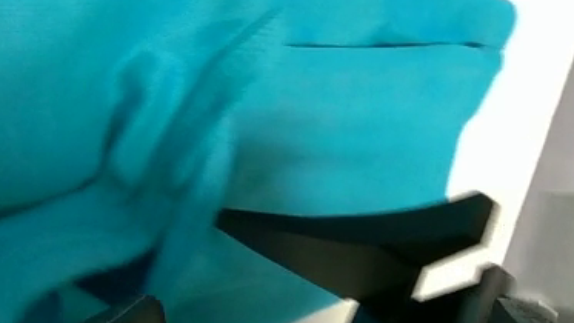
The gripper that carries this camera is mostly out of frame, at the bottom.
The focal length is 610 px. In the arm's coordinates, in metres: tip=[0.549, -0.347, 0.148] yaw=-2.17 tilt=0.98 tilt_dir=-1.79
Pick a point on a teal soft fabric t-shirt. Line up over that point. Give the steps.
Teal soft fabric t-shirt: pixel (113, 54)
Going straight down, the gripper lands at: (72, 191)
Offset right in the picture ≈ 0.020 m
Offset up in the picture ≈ 0.043 m
Picture right, in the arm's axes = (cos(yaw), sin(yaw)) = (cos(-2.17), sin(-2.17)) = (-0.564, -0.826)
Picture up, in the arm's axes = (-sin(yaw), cos(yaw)) = (0.826, -0.564)
Move = offset right × picture right + offset up × picture up = 0.020 × (-0.564, -0.826) + 0.043 × (0.826, -0.564) = (0.024, -0.041) m
New position = tip + move = (0.549, -0.347) + (0.024, -0.041) = (0.573, -0.388) m
Length of the move = √(0.024² + (-0.041)²) = 0.048 m
Lined up to begin with (within 0.02 m)? 0.048 ≥ 0.02, so no
